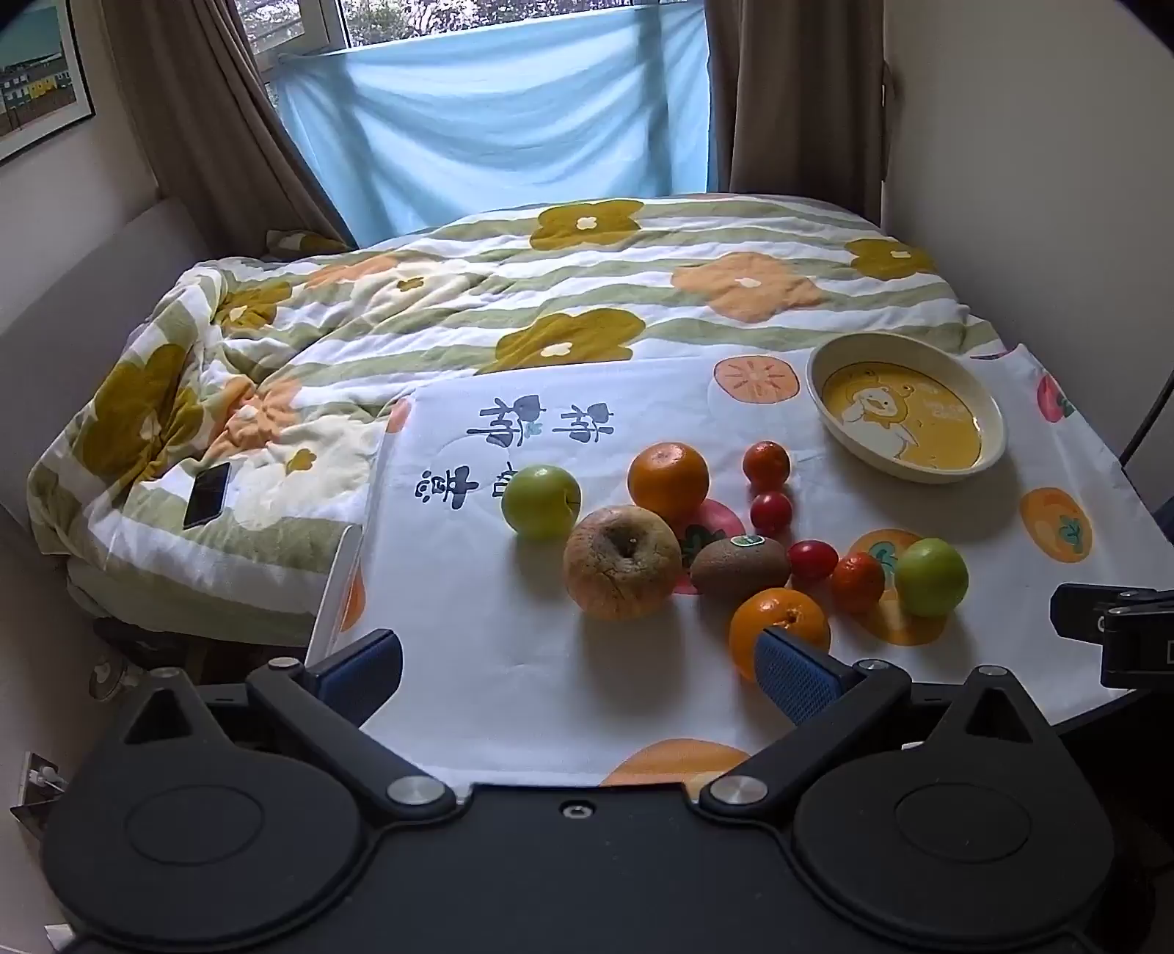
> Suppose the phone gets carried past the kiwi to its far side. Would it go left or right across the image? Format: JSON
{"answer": "right"}
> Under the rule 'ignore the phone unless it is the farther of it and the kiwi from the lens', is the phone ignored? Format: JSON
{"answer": "no"}
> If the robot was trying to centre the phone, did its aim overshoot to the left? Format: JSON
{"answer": "no"}
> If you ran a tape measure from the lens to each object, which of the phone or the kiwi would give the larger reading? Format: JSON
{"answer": "the phone"}
